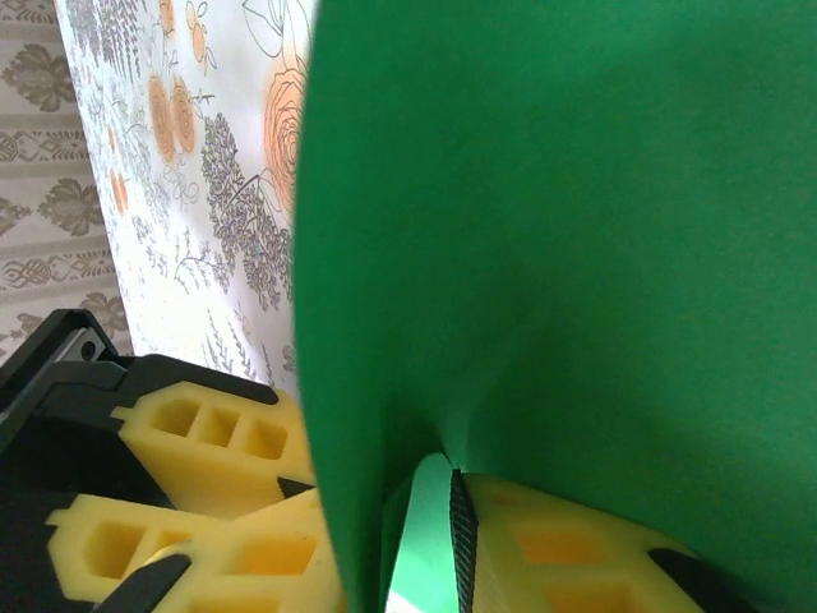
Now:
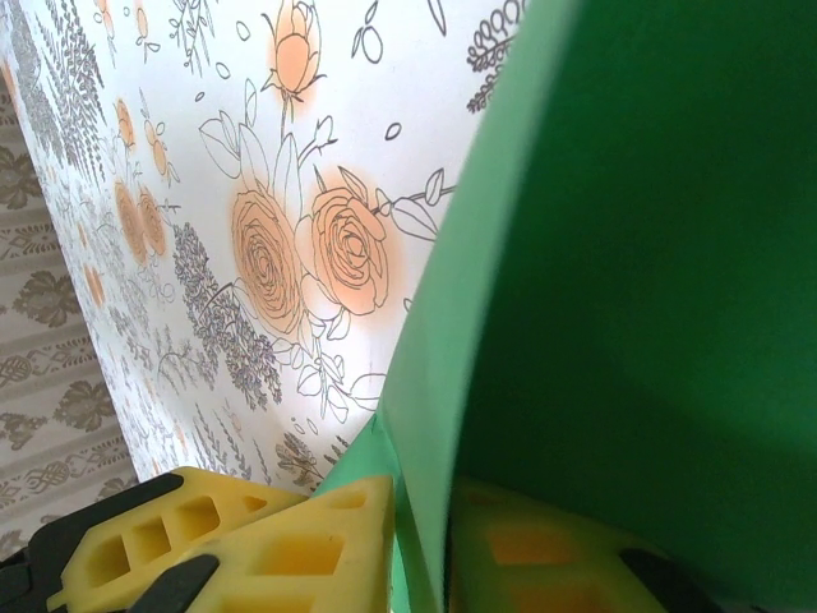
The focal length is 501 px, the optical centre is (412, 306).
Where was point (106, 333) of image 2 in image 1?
[126, 243]
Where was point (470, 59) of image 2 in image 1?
out of view
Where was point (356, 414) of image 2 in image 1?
hidden
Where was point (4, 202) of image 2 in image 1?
[37, 103]
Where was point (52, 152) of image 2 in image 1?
[89, 49]
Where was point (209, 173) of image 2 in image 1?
[248, 54]
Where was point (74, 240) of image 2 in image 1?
[103, 145]
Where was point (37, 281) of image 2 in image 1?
[63, 188]
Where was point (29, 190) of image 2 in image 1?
[63, 95]
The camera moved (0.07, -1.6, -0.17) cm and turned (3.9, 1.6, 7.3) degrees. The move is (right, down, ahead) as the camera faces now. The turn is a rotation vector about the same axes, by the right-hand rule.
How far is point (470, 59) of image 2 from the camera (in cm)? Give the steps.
Match in image 1: out of view, so can't triangulate
Depth ≈ 6.5 cm
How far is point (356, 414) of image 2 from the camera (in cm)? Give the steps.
Match in image 1: hidden, so can't triangulate
Depth ≈ 11.7 cm
